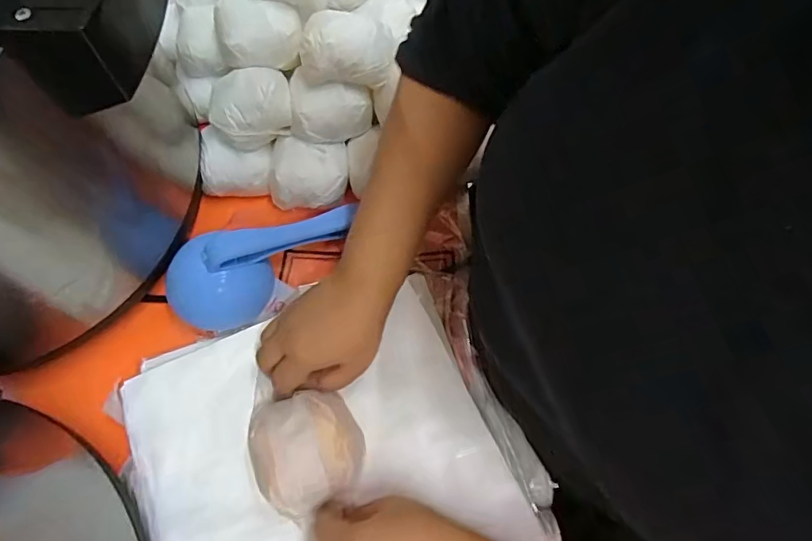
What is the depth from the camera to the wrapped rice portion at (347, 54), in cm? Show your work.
Opposite edges: (300, 49), (394, 49)
Actual size across the view: about 8.8 cm
Apparent size = 394 - 300 = 94 px
Focal length: about 510 px
Distance = focal length * actual size / apparent size = 510 * 8.8 / 94 = 47.7 cm
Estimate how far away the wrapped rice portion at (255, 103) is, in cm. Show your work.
Opposite edges: (208, 111), (292, 111)
Actual size across the view: about 8.1 cm
Apparent size = 292 - 208 = 84 px
Distance = focal length * actual size / apparent size = 510 * 8.1 / 84 = 49.2 cm
